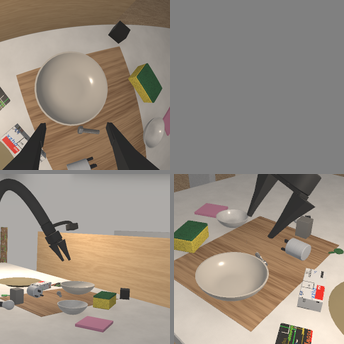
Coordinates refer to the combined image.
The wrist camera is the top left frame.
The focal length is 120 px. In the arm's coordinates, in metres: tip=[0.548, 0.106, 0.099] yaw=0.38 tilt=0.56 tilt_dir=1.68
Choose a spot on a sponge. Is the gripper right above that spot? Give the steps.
Sponge: pixel (145, 83)
Going straight down, the gripper lands at: (62, 111)
Error right in the image ≈ 0.192 m
Error up in the image ≈ 0.057 m
Image right, in the arm's axes = (cos(yaw), sin(yaw)) = (cos(0.38), sin(0.38)) = (0.929, 0.371)
Image up, in the arm's axes = (-sin(yaw), cos(yaw)) = (-0.371, 0.929)
Move = error right * image right + error up * image up = 0.192 * (0.929, 0.371) + 0.057 * (-0.371, 0.929) = (0.157, 0.124) m
Target = tip + move = (0.548, 0.106) + (0.157, 0.124) = (0.705, 0.230) m
Length of the move = sqrt(0.157^2 + 0.124^2) = 0.200 m
Lined up (within 0.02 m)? 0.200 >= 0.02, so no
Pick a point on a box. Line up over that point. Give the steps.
Box: pixel (18, 140)
Going straight down, the gripper lands at: (62, 111)
Error right in the image ≈ -0.086 m
Error up in the image ≈ -0.057 m
Image right, in the arm's axes = (cos(yaw), sin(yaw)) = (cos(0.38), sin(0.38)) = (0.929, 0.371)
Image up, in the arm's axes = (-sin(yaw), cos(yaw)) = (-0.371, 0.929)
Move = error right * image right + error up * image up = -0.086 * (0.929, 0.371) + (-0.057) * (-0.371, 0.929) = (-0.059, -0.085) m
Target = tip + move = (0.548, 0.106) + (-0.059, -0.085) = (0.489, 0.021) m
Length of the move = sqrt((-0.059)^2 + (-0.085)^2) = 0.103 m
Lined up to begin with (within 0.02 m)? 0.103 >= 0.02, so no
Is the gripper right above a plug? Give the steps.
Plug: pixel (81, 165)
Going straight down, the gripper lands at: (62, 111)
Error right in the image ≈ 0.038 m
Error up in the image ≈ -0.116 m
Image right, in the arm's axes = (cos(yaw), sin(yaw)) = (cos(0.38), sin(0.38)) = (0.929, 0.371)
Image up, in the arm's axes = (-sin(yaw), cos(yaw)) = (-0.371, 0.929)
Move = error right * image right + error up * image up = 0.038 * (0.929, 0.371) + (-0.116) * (-0.371, 0.929) = (0.078, -0.094) m
Target = tip + move = (0.548, 0.106) + (0.078, -0.094) = (0.626, 0.012) m
Length of the move = sqrt(0.078^2 + (-0.094)^2) = 0.122 m
Lined up (within 0.02 m)? 0.122 >= 0.02, so no
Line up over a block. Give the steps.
Block: pixel (119, 32)
Going straight down, the gripper lands at: (62, 111)
Error right in the image ≈ 0.130 m
Error up in the image ≈ 0.176 m
Image right, in the arm's axes = (cos(yaw), sin(yaw)) = (cos(0.38), sin(0.38)) = (0.929, 0.371)
Image up, in the arm's axes = (-sin(yaw), cos(yaw)) = (-0.371, 0.929)
Move = error right * image right + error up * image up = 0.130 * (0.929, 0.371) + 0.176 * (-0.371, 0.929) = (0.055, 0.212) m
Target = tip + move = (0.548, 0.106) + (0.055, 0.212) = (0.603, 0.318) m
Length of the move = sqrt(0.055^2 + 0.212^2) = 0.219 m
Lined up to begin with (within 0.02 m)? 0.219 >= 0.02, so no
